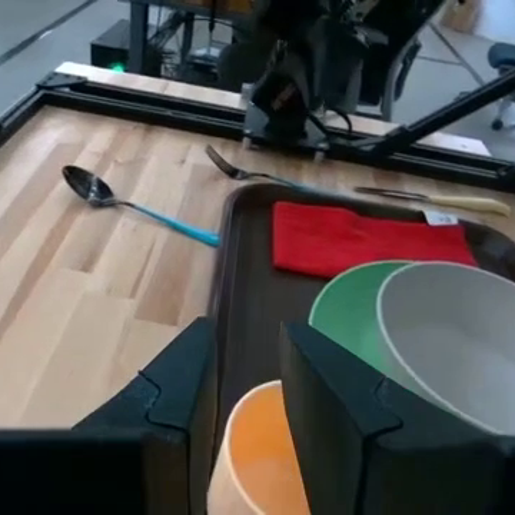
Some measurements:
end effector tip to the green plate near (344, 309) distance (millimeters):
327
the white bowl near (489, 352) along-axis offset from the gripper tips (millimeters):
261
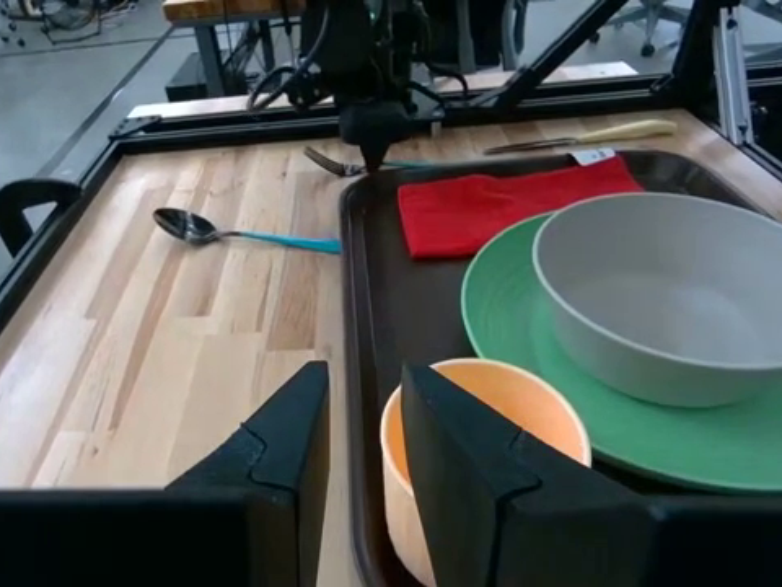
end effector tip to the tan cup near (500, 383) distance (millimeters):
166
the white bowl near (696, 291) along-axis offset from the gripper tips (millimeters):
265
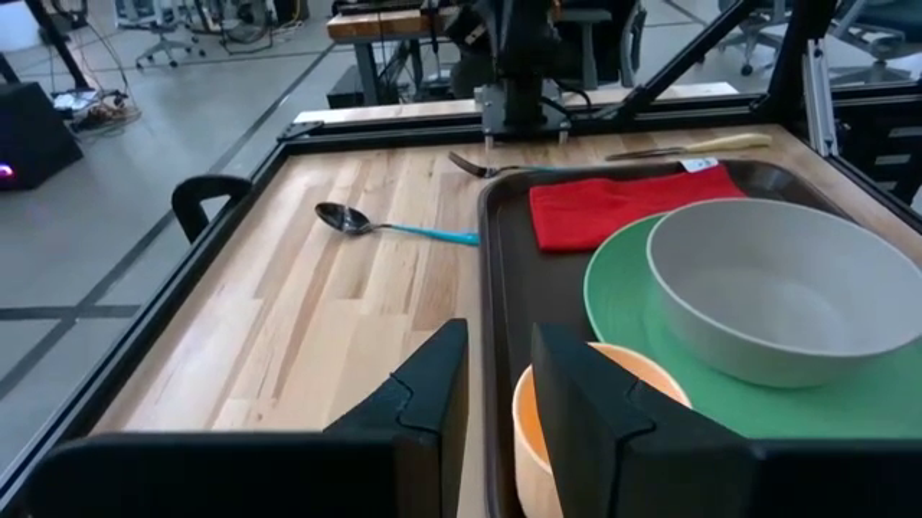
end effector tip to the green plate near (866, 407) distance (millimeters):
332
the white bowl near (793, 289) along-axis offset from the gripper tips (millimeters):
258
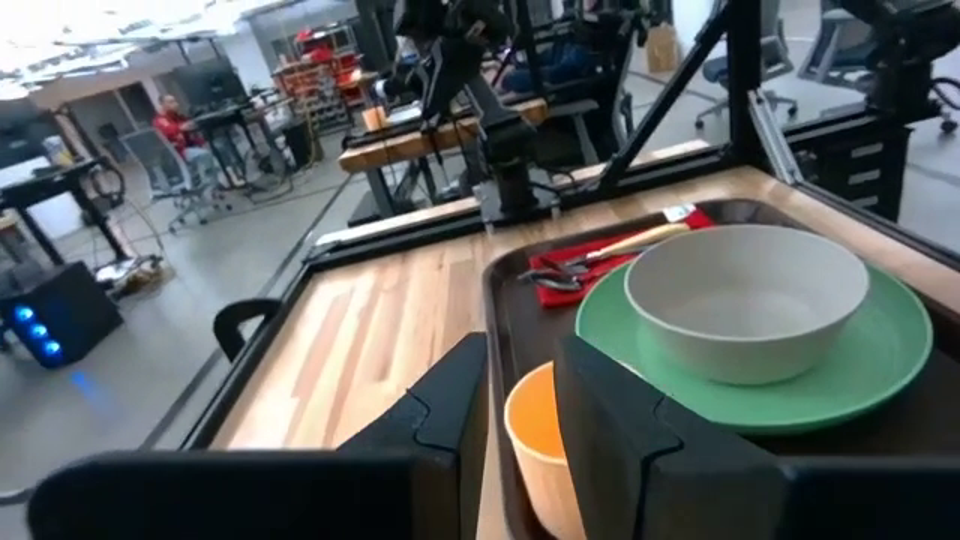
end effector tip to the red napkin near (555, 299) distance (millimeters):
447
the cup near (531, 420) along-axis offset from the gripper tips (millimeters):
166
